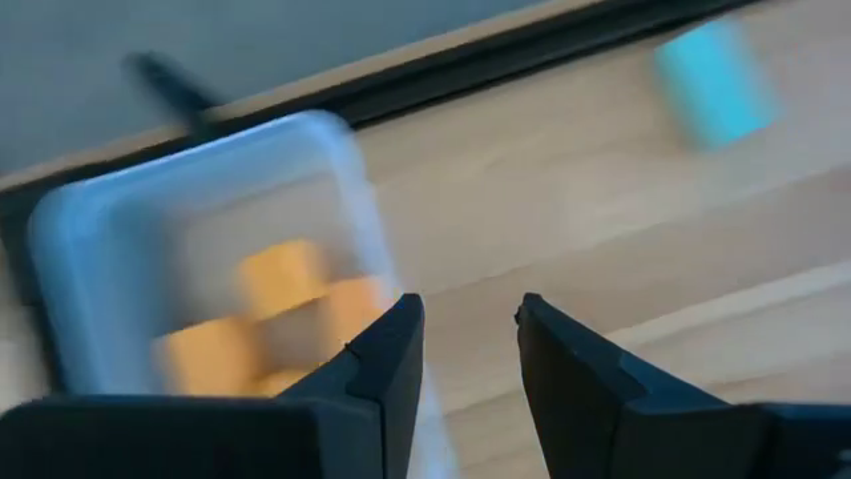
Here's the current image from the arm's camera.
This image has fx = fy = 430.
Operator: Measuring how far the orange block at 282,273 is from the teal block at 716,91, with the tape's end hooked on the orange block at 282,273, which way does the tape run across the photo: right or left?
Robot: Right
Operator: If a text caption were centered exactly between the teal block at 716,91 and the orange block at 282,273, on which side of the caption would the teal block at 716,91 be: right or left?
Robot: Right
